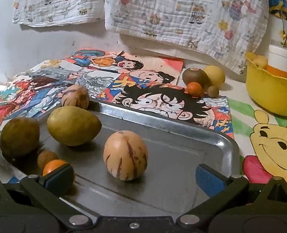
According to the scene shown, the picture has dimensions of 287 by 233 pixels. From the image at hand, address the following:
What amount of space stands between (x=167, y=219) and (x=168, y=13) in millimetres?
531

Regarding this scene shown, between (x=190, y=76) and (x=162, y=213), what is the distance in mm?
326

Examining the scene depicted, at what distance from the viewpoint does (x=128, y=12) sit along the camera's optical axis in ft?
1.566

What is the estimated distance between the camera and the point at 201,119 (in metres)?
0.333

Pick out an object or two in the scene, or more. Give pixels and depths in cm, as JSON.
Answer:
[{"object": "Pooh drawing", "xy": [284, 148], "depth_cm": 27.6}, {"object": "brown-green fruit", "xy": [19, 137], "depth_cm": 19.1}, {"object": "striped pepino melon", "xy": [125, 155], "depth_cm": 18.2}, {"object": "green mango", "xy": [74, 125], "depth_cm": 21.9}, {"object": "small brown fruit", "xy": [46, 158], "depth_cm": 19.1}, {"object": "printed cloth", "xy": [170, 1], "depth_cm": 45.3}]

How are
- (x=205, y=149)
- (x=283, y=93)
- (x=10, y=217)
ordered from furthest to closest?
(x=283, y=93) > (x=205, y=149) > (x=10, y=217)

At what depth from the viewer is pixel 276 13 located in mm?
375

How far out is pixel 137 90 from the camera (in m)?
0.412

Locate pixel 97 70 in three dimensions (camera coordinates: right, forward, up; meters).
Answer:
(-0.124, 0.493, 0.124)

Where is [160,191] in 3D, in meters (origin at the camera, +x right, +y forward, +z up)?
(0.019, 0.197, -0.082)

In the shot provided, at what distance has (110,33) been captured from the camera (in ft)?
1.918

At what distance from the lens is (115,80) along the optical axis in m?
0.435

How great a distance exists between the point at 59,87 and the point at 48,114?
115mm

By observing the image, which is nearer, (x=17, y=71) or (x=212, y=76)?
(x=212, y=76)

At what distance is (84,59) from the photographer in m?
0.547

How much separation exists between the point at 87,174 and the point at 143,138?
3.95 inches

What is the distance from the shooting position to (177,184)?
20.6cm

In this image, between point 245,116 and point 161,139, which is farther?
point 245,116
